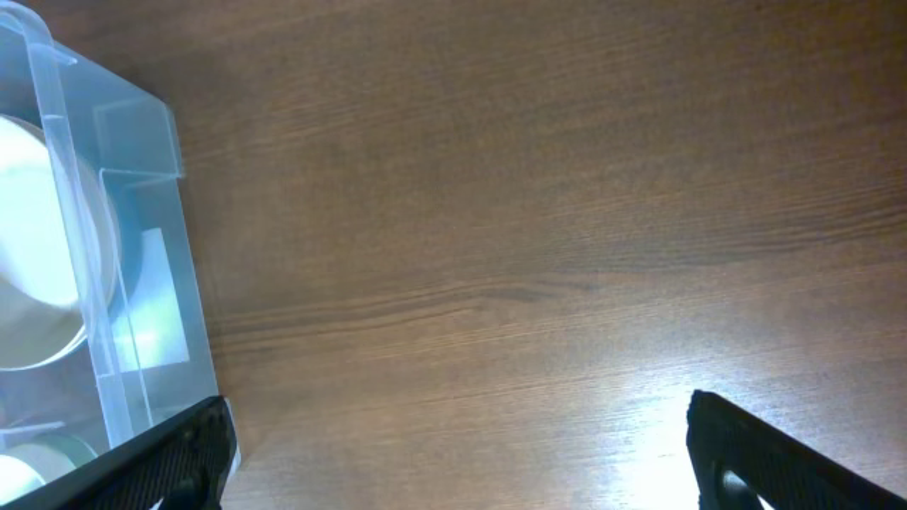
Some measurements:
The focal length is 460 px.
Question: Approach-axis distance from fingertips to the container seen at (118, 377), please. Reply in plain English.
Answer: Around 15.5 cm forward.

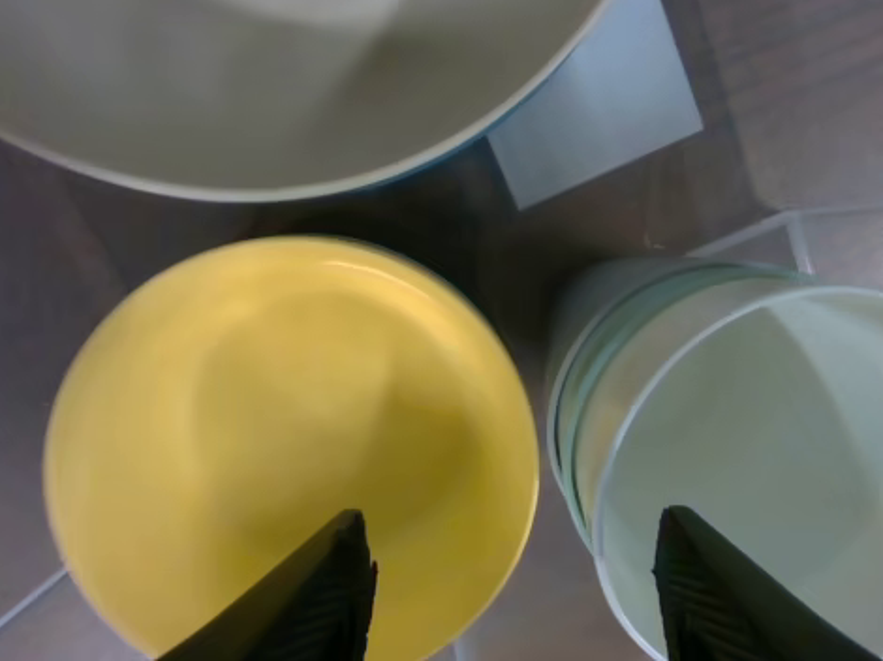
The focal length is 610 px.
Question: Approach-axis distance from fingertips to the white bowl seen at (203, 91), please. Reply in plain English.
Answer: Around 11.1 cm forward.

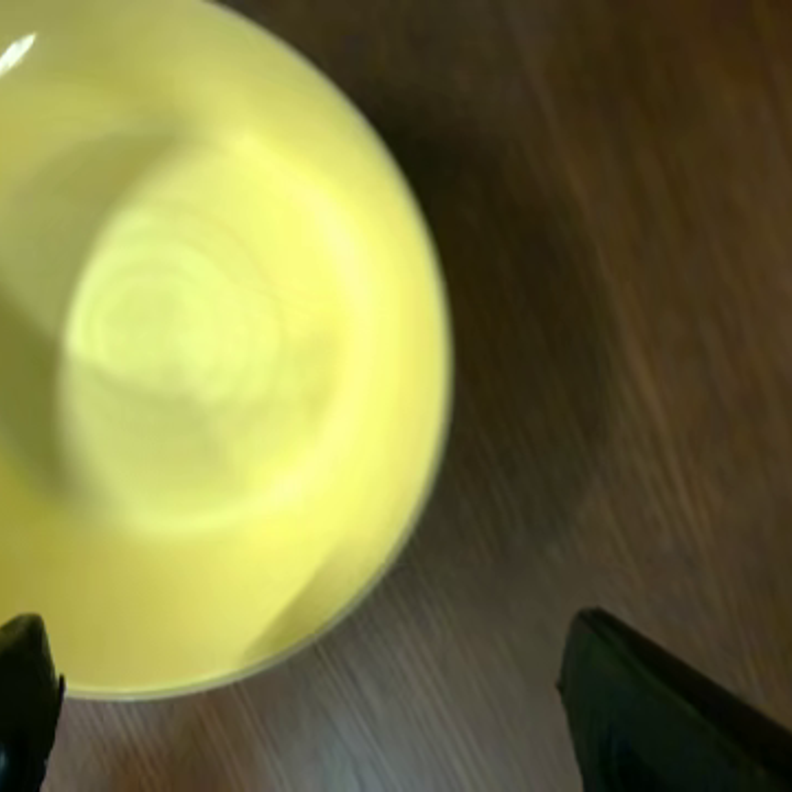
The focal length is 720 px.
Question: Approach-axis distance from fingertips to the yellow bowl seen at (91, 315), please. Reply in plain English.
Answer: Around 8.2 cm forward.

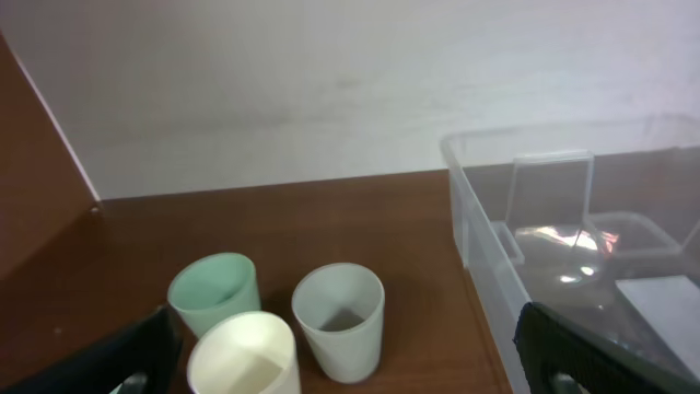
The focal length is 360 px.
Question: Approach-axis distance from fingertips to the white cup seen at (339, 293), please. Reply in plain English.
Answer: Around 19.3 cm forward.

